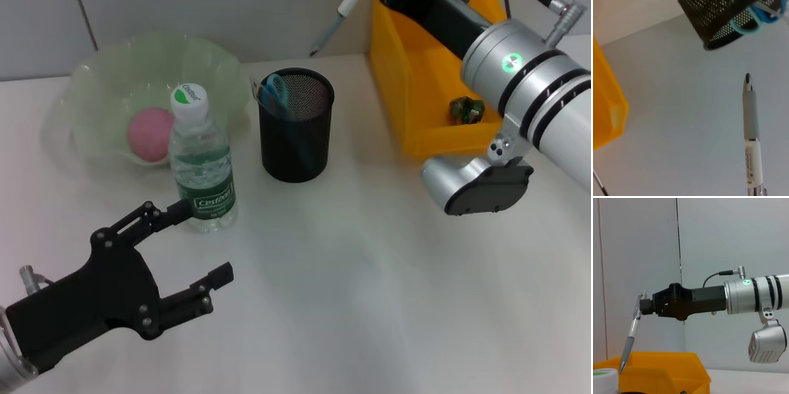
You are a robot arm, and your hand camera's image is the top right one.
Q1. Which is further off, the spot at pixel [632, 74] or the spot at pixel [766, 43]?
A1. the spot at pixel [766, 43]

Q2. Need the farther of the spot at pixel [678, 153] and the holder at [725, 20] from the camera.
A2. the spot at pixel [678, 153]

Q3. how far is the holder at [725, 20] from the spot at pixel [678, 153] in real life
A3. 8.5 inches

